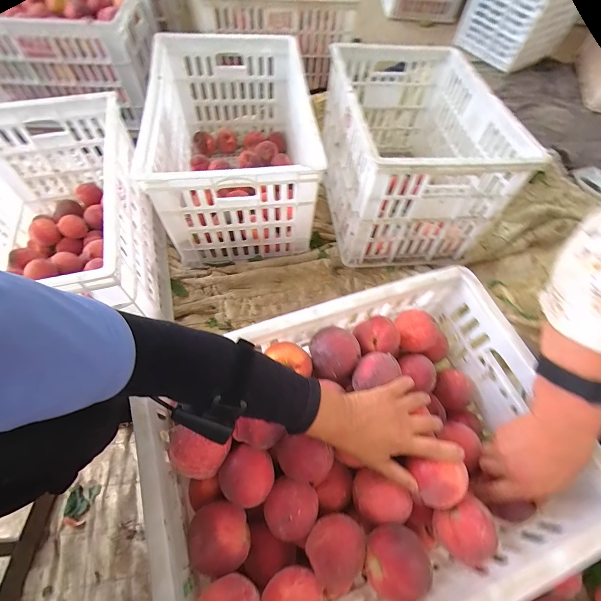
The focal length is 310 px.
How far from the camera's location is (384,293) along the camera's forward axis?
0.446 metres

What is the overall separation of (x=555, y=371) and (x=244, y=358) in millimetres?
356

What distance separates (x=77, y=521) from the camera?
1.797 feet

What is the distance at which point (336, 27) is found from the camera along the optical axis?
102.9 centimetres

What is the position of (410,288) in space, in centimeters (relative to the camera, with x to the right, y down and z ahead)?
(16.3, -1.7, 46.0)

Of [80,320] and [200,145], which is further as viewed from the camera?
[200,145]

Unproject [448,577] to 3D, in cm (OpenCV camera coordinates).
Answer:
(16.6, 31.0, 34.7)

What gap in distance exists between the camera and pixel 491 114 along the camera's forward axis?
0.686m

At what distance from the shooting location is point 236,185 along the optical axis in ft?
1.942

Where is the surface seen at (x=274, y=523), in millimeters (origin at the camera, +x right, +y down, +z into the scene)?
(-29, 253, 351)

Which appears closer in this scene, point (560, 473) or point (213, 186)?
point (560, 473)

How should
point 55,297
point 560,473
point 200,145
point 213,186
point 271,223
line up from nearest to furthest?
1. point 55,297
2. point 560,473
3. point 213,186
4. point 271,223
5. point 200,145

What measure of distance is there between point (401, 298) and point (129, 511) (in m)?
0.609

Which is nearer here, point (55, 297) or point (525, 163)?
point (55, 297)

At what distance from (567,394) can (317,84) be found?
4.131 ft

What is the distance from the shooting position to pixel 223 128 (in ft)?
3.377

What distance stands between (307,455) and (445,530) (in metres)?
0.178

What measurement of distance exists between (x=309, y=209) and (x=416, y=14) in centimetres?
156.6

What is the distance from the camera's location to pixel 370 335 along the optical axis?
46.1 centimetres

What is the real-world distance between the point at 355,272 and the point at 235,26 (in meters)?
1.002

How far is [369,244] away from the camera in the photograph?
742mm

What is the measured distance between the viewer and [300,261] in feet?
2.653

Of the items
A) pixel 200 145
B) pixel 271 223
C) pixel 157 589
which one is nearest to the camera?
pixel 157 589
